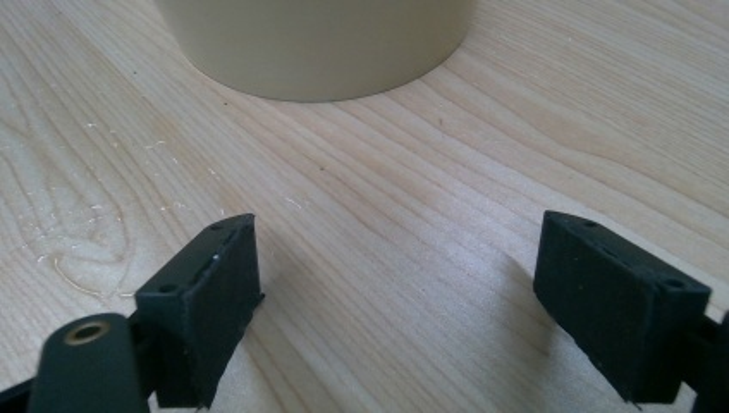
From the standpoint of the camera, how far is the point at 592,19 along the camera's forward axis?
6.27 inches

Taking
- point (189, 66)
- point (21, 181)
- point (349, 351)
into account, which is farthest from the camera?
point (189, 66)

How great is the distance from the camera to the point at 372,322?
0.10 m

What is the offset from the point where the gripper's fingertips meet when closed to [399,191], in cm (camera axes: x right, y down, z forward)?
(0.2, -1.1, 0.6)

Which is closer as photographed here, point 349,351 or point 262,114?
point 349,351

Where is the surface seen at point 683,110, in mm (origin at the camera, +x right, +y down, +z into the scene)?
(115, -34, 134)

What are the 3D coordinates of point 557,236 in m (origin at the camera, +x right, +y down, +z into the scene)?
(0.041, 0.006, 0.079)

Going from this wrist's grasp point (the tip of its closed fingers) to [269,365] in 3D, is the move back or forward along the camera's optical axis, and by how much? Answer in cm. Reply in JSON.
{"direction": "back", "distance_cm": 1.9}

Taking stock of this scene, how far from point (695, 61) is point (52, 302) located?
9.28 inches

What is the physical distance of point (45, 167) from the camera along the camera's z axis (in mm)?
124

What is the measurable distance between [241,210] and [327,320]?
0.04 meters

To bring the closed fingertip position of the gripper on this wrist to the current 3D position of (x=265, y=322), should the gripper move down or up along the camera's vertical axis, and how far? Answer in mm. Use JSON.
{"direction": "down", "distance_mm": 24}

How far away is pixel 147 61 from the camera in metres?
0.15

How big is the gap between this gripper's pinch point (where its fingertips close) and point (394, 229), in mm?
1

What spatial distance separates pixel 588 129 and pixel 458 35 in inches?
2.32

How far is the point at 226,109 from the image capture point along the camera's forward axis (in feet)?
0.45

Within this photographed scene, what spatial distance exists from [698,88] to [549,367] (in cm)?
12.4

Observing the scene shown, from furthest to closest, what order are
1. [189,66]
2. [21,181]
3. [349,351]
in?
[189,66] > [21,181] > [349,351]

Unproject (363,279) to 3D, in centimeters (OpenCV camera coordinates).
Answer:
(0.0, 2.0, 10.4)

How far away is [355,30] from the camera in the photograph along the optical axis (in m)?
0.11

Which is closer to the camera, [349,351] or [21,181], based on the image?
[349,351]

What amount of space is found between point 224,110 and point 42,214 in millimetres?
65

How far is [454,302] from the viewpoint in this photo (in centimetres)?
10.1

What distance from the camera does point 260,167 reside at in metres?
0.12

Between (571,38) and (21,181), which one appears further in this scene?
(571,38)

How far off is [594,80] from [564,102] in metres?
0.02

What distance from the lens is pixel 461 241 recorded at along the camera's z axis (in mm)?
110
